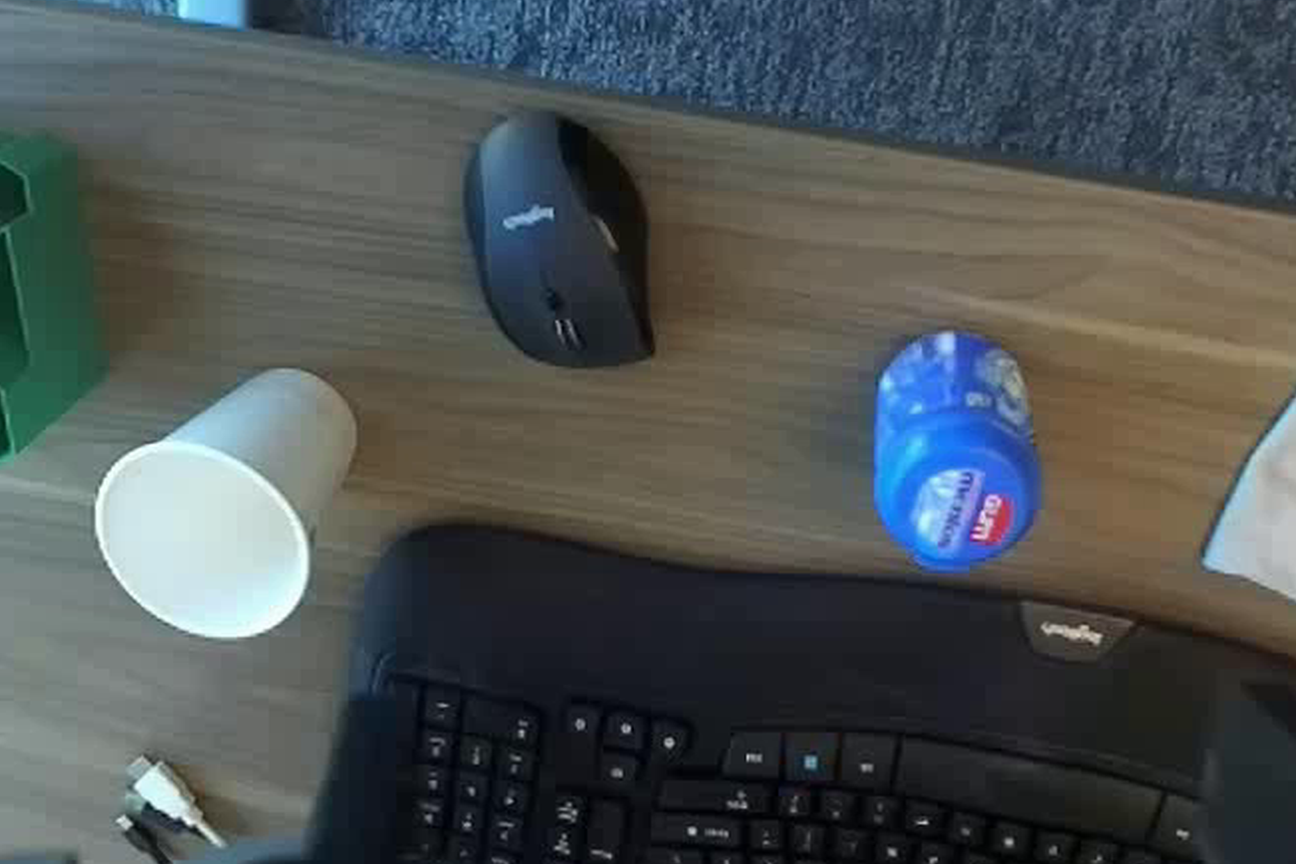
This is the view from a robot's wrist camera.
**Question:** Suppose this photo were printed on window glass so it reads correctly from indoors. Seen from indoors, is the blue gum bottle at 954,452 to the right or left of the black mouse?
**Answer:** right

**Question:** From the camera's view, a person staring at the white paper cup hears 'look at the blue gum bottle at 954,452'. Which way do they turn, left or right?
**Answer:** right

**Question:** Measuring sideways from the white paper cup, which edge of the frame, left or right, could a ruler reach only in the longest distance?
**Answer:** right

**Question:** If a horizontal line sweeps up the photo from its bottom edge, which would it touch first, the black mouse or the white paper cup?
**Answer:** the white paper cup

